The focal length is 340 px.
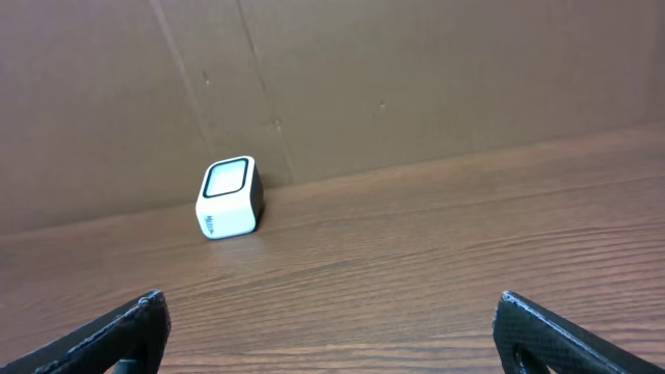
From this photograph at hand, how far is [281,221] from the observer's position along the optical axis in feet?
1.786

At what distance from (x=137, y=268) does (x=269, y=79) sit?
1.225 feet

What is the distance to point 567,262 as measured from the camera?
327 millimetres

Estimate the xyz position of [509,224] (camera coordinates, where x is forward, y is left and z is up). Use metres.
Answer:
(0.400, -0.215, -0.047)

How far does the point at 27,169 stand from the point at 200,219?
1.700 ft

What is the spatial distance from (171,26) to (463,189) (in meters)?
0.543

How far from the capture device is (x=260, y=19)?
1.787 ft

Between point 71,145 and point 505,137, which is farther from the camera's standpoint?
point 71,145

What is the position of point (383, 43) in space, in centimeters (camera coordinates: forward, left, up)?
(54.0, -8.8, 22.9)

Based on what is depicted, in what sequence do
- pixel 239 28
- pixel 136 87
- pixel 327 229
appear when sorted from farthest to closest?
pixel 136 87
pixel 239 28
pixel 327 229

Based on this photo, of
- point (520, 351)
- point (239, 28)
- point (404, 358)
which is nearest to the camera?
point (520, 351)

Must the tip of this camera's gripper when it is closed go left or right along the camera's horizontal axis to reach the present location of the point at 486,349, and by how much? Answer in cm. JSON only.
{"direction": "right", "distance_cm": 12.6}

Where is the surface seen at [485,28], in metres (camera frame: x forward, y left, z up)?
(0.514, -0.240, 0.242)

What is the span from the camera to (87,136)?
67.9cm

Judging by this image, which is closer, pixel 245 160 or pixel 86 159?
pixel 245 160

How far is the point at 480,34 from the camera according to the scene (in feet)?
1.702

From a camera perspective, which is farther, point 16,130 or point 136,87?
point 16,130

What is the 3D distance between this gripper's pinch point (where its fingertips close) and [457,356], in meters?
0.225

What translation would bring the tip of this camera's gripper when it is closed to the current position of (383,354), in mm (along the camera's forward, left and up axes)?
(190, -46, -109)

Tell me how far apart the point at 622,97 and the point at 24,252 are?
1.138 m

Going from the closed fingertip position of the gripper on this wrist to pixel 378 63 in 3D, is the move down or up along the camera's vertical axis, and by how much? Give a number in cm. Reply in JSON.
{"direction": "up", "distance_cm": 23.6}

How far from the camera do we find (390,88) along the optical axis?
57.1 centimetres

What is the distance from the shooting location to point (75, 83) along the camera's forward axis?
630 mm

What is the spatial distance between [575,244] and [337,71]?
0.415m

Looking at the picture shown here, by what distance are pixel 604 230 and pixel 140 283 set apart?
0.580 m

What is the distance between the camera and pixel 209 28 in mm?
559

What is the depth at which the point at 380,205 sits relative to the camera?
20.22 inches
